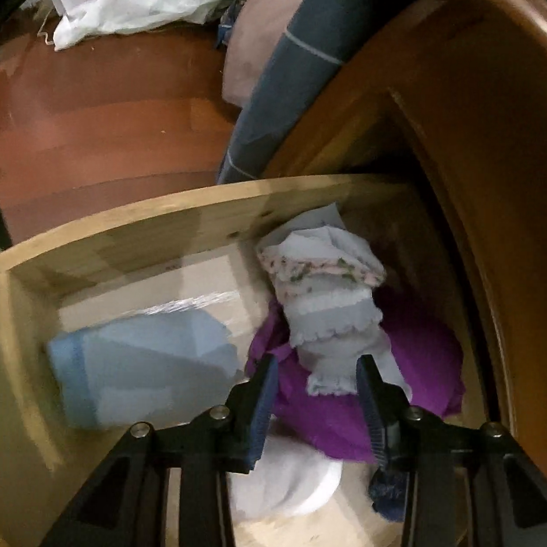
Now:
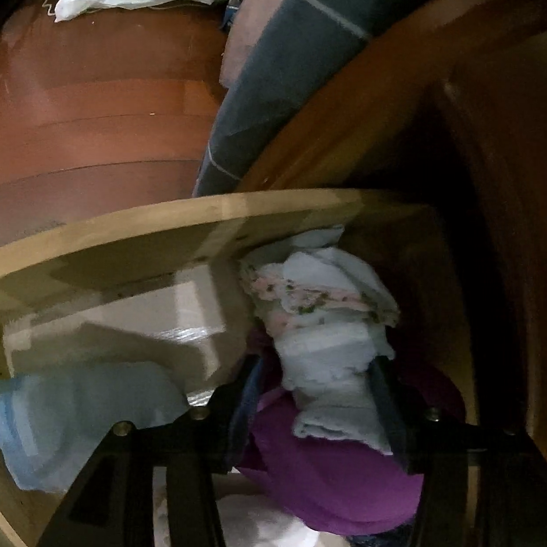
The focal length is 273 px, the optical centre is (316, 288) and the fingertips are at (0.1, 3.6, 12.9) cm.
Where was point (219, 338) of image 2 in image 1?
[249, 299]
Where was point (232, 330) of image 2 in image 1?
[258, 294]
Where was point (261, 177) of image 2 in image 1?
[274, 174]
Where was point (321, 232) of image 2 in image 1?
[318, 211]
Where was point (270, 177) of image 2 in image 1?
[280, 174]
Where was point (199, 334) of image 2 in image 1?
[233, 296]
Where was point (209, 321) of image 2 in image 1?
[241, 286]
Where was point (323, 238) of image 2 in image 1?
[318, 217]
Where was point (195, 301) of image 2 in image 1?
[229, 271]
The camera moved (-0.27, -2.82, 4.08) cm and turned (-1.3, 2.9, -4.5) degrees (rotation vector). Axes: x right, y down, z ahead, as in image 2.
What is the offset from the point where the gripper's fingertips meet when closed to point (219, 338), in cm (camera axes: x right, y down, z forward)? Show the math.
In image 1: (249, 299)
Lens distortion: small
Without the rotation = (249, 299) rotated by (1.3, -2.9, 4.5) degrees = (234, 287)
Shift in y = 287 − 338 = -51 px
Pixels from centre = 287 − 288 = -1 px
Depth = (focal length × move down − pixels from centre × move ahead) / shift = (273 × (-2.82) − (-1) × 4.08) / (-51) = (-769.86 − (-4.08)) / (-51) = -765.78 / (-51) = 15.0 cm
Right of the camera ≈ -5.6 cm
Down from the camera ≈ 2.9 cm
Offset = (right, down, depth) − fingertips = (-5.6, 2.9, 15.0) − (0.1, 3.6, 12.9) = (-5.7, -0.7, 2.1) cm
Between the fingers? no
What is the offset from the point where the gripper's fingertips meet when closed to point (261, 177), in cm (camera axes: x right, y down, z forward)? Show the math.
In image 1: (274, 174)
Lens distortion: too large to triangulate
Depth by eye ≈ 14.4 cm
Right of the camera ≈ -3.1 cm
Down from the camera ≈ -6.3 cm
Offset = (right, down, depth) − fingertips = (-3.1, -6.3, 14.4) − (0.1, 3.6, 12.9) = (-3.2, -9.9, 1.5) cm
Between the fingers? no
